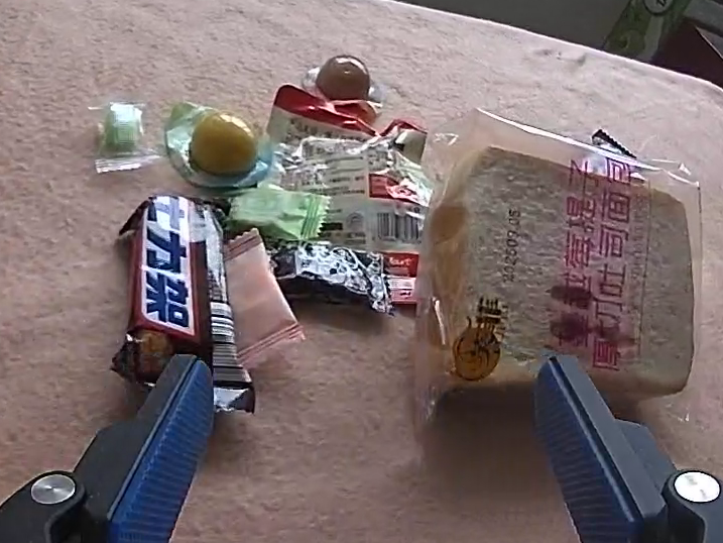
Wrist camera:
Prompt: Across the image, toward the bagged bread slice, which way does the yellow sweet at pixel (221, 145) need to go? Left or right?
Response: right

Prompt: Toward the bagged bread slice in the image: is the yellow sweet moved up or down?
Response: down

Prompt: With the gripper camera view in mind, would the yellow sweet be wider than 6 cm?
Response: Nope.

